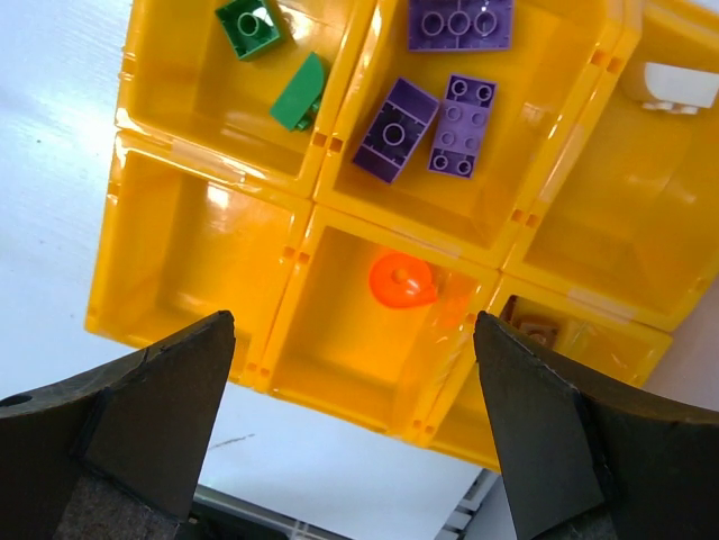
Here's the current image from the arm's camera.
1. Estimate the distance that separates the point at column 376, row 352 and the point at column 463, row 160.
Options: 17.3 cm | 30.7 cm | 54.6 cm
17.3 cm
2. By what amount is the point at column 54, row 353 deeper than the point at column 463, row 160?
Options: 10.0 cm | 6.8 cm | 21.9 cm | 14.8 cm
10.0 cm
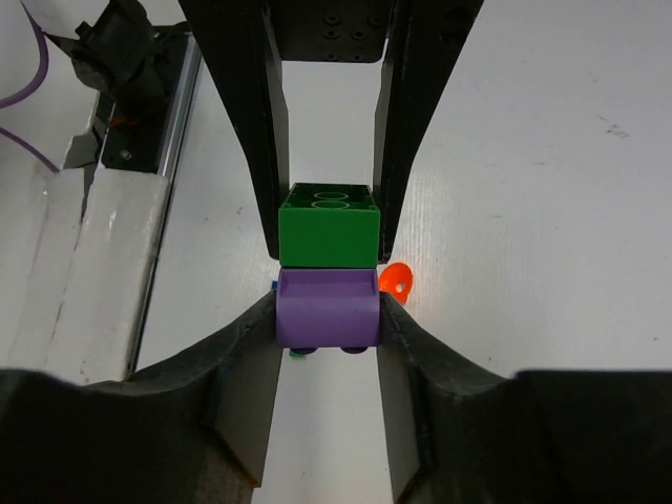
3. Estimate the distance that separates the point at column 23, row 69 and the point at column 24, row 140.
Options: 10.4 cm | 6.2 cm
10.4 cm
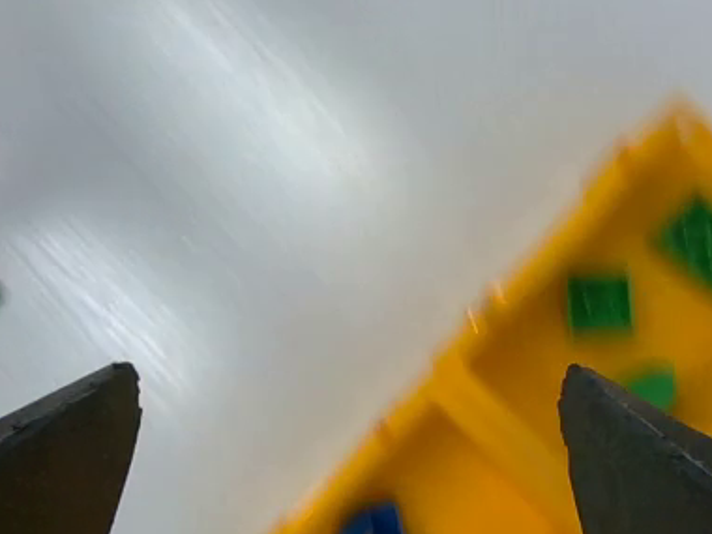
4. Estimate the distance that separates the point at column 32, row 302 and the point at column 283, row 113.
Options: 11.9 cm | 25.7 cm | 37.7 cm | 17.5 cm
17.5 cm
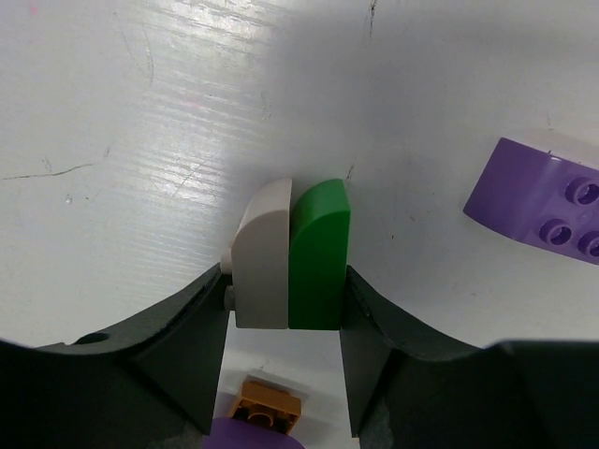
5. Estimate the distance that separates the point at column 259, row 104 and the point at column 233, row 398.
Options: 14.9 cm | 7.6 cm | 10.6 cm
14.9 cm
